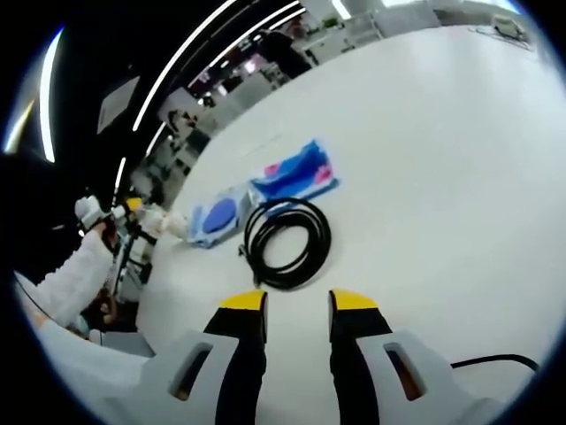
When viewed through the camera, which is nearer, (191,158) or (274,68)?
(274,68)

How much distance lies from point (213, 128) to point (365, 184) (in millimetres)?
2991

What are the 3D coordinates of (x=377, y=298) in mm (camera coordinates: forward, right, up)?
(135, 71, -78)

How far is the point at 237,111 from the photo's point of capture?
1.050 meters

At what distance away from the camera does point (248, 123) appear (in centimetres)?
72.4

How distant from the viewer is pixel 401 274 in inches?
5.23

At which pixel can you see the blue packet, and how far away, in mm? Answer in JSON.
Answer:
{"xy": [266, 190], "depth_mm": 295}

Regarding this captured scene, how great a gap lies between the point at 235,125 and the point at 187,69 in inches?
144.87

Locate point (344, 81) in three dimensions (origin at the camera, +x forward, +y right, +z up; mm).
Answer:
(428, 143, 355)

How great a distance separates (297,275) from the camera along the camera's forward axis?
187 millimetres

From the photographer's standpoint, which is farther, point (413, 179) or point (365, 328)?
point (413, 179)

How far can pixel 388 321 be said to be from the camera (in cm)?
11.7

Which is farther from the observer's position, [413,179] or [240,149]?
[240,149]

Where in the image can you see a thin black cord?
(502, 357)

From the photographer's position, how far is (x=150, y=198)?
153.70 inches

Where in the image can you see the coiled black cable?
(288,243)

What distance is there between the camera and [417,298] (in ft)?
0.370

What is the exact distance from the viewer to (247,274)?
0.795 feet

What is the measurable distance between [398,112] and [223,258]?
380 millimetres

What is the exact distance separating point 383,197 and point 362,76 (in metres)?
0.403
